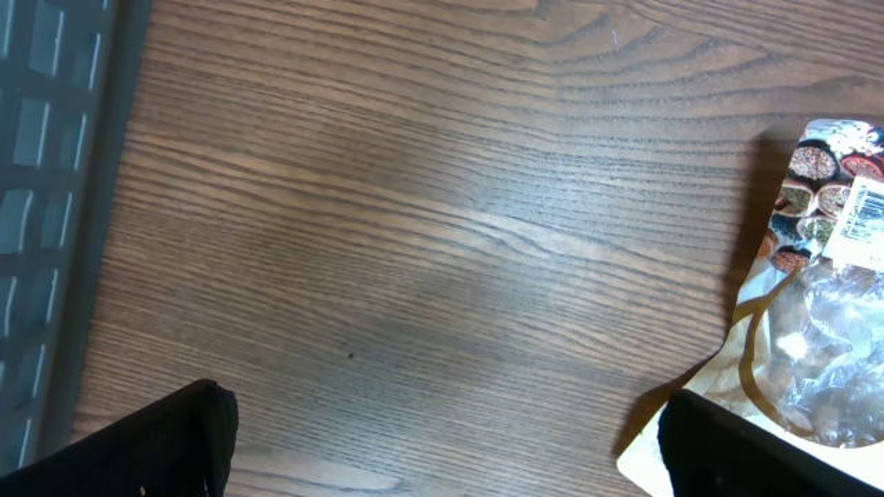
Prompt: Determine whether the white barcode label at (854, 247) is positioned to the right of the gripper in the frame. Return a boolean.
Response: true

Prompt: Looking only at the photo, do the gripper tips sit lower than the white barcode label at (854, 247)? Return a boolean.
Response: true

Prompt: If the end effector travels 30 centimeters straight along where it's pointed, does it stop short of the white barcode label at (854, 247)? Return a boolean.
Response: false

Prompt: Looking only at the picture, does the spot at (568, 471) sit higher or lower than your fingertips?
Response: lower

